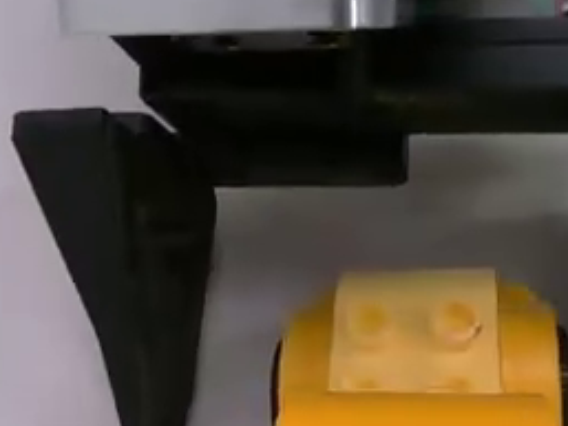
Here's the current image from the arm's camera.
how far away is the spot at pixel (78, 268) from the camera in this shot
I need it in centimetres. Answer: ~17.3 centimetres.
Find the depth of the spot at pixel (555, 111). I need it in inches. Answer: ~6.2 inches.
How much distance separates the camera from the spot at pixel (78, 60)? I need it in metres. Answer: ~0.299 metres.
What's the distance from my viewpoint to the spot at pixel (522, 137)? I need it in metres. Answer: ~0.242 metres.
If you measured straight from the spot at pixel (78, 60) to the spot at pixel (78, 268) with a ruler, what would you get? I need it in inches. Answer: ~5.6 inches.
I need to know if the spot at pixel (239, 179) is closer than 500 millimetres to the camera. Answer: Yes.
